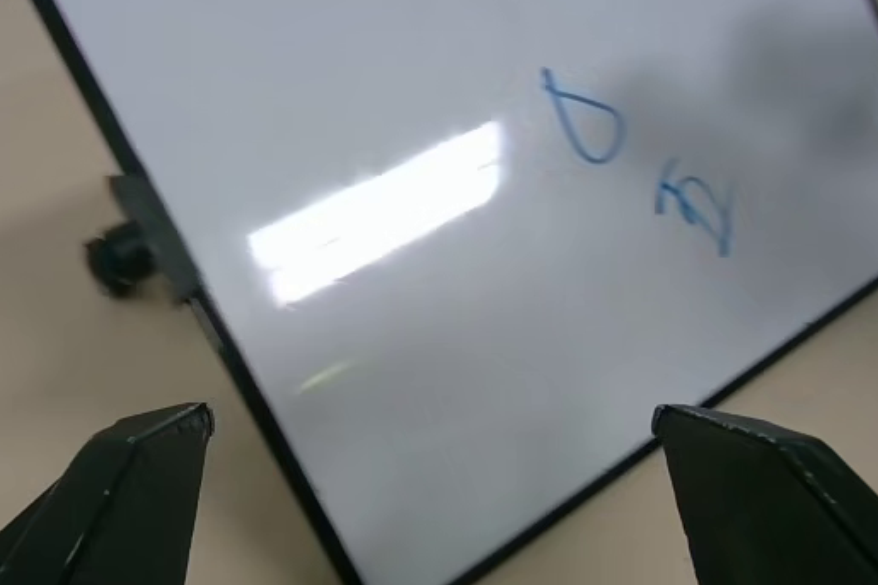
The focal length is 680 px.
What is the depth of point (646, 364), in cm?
20.2
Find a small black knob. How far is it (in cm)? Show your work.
Pixel: (118, 260)
Edges: (92, 276), (147, 248)
Size in pixels = sqrt((147 - 92)**2 + (276 - 248)**2) = 62 px
Actual size ~ 1.4 cm
Depth = focal length * actual size / size in pixels = 680 * 1.4 / 62 = 15.4 cm
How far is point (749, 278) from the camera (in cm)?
22.0
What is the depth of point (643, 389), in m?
0.201
